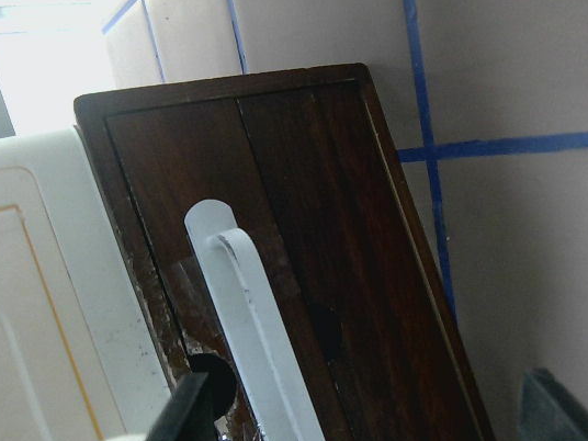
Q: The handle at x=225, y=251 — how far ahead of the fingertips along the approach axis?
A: I'd say 132 mm.
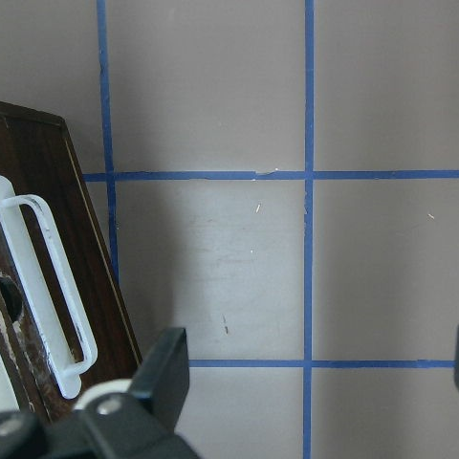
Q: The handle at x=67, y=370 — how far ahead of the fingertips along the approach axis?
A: I'd say 205 mm.
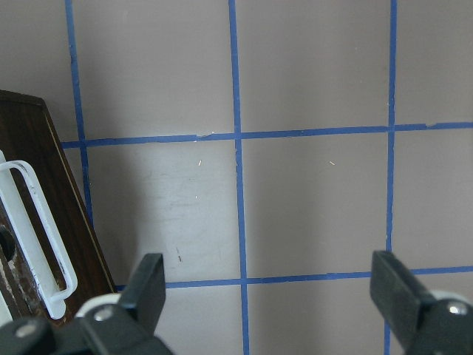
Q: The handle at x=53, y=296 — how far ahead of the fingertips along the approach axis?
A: I'd say 196 mm.
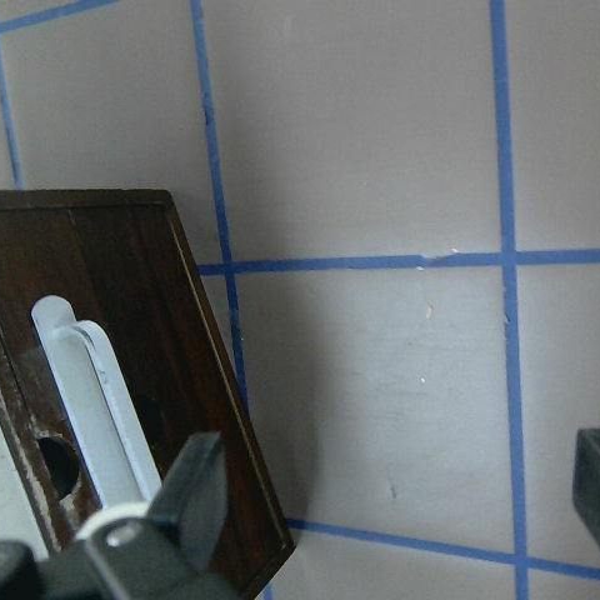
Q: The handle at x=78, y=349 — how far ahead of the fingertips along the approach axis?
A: I'd say 203 mm.
